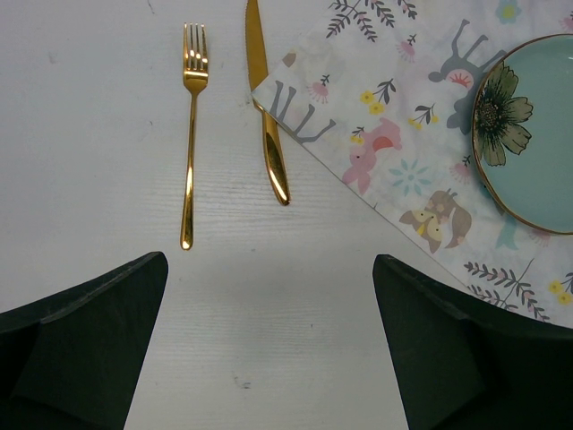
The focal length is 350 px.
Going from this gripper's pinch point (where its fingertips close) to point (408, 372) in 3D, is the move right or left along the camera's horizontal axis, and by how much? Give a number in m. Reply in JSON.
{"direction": "right", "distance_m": 0.045}

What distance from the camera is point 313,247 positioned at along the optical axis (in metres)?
0.341

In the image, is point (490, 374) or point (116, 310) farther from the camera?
point (116, 310)

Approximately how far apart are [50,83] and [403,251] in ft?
1.240

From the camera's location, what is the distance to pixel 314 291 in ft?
1.114

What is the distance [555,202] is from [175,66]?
0.401 m

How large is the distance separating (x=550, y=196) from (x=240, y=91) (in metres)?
0.327

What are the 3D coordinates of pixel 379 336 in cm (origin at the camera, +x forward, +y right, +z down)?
(34.2, 9.5, 11.4)

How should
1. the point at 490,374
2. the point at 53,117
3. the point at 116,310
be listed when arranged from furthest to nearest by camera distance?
the point at 53,117
the point at 116,310
the point at 490,374

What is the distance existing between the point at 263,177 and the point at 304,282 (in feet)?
0.357

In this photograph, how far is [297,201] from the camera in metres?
0.341

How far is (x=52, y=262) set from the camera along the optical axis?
12.86 inches

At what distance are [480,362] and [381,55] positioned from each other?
13.62 inches

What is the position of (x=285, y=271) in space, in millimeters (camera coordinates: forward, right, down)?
(339, 3, 50)

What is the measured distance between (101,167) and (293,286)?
8.48 inches

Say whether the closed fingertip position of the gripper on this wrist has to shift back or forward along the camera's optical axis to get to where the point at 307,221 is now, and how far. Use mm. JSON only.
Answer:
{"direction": "forward", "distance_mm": 192}

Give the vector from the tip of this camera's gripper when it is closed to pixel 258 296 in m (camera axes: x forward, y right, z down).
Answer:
(0.187, -0.018, 0.056)

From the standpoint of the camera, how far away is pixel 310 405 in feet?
1.104

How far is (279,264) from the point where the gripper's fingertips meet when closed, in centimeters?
19.1

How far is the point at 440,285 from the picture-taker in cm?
10.4

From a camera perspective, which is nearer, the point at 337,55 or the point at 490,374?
the point at 490,374

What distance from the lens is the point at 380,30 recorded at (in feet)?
1.149

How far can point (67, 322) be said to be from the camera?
0.082m

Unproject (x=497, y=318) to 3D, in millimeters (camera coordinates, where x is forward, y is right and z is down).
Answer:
(78, 48, 22)

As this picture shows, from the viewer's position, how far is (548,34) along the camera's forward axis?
0.360 metres

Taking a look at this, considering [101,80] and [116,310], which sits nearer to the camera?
[116,310]

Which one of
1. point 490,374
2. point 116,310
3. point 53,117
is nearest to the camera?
point 490,374
